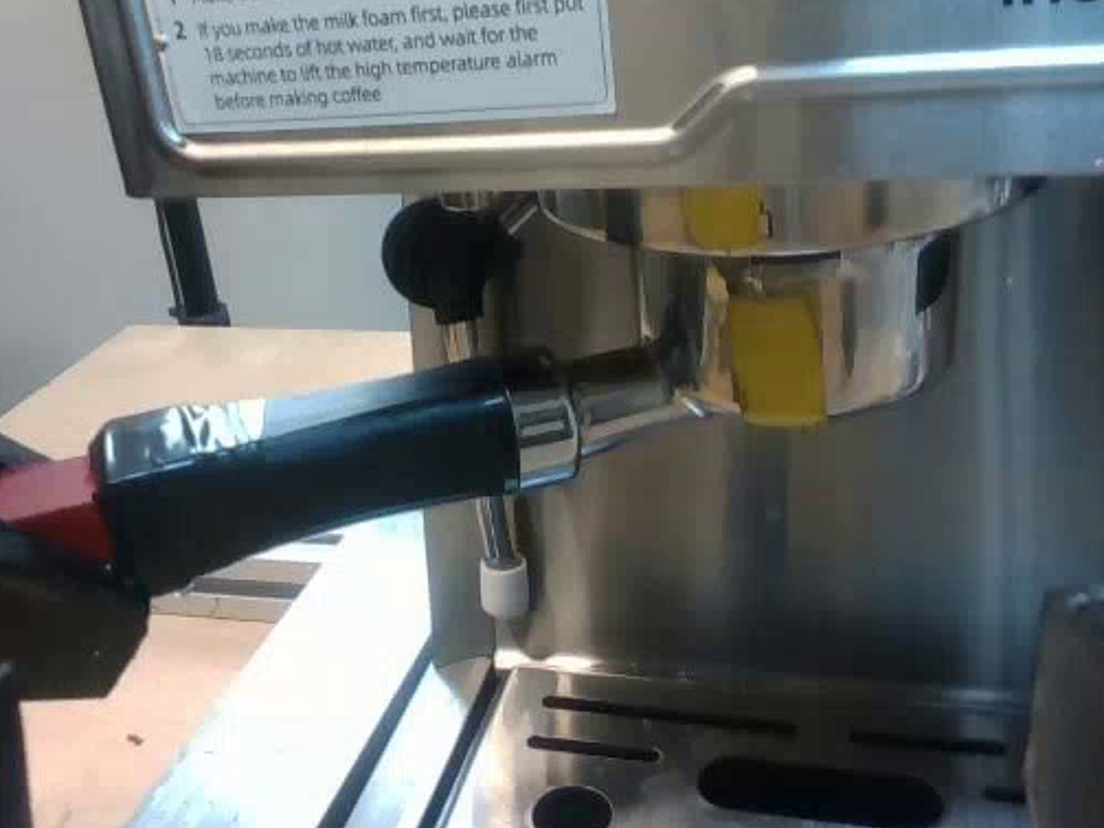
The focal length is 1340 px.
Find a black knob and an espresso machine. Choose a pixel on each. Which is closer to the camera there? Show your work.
Black knob: at (442, 258), depth ≈ 31.8 cm
Espresso machine: at (837, 5), depth ≈ 17.5 cm
Comparison: 17.5 < 31.8
Closer to the camera: espresso machine
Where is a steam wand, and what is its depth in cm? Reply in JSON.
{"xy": [497, 532], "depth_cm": 35.2}
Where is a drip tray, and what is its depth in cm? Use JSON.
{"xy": [771, 807], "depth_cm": 31.6}
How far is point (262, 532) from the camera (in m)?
0.23
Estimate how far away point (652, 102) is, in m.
0.19
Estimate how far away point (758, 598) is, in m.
0.35
